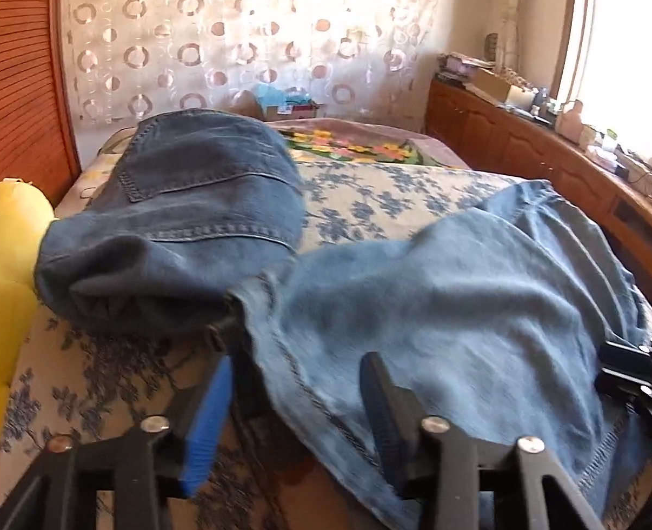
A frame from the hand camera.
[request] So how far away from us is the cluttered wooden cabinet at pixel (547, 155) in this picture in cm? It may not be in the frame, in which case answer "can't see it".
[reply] 129.3cm.
